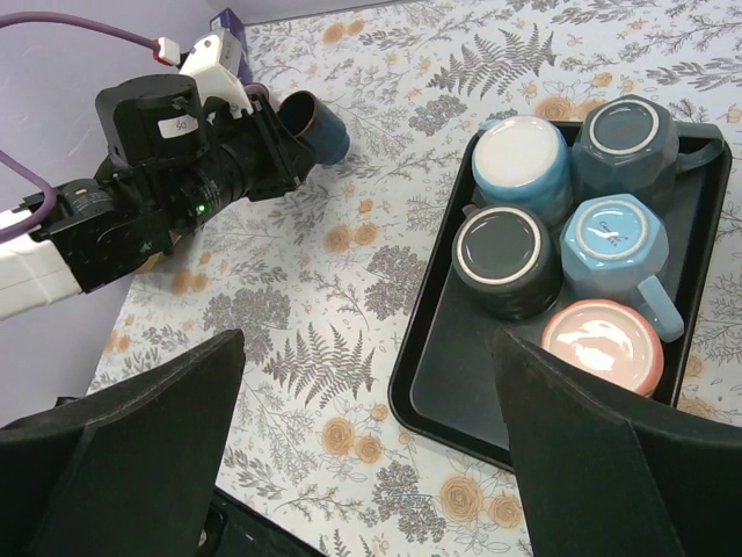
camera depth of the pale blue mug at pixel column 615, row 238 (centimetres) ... 32.4
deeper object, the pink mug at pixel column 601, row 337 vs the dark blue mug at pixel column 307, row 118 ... dark blue mug
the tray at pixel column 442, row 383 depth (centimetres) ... 46.2
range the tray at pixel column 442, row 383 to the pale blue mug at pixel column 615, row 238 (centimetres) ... 21.8
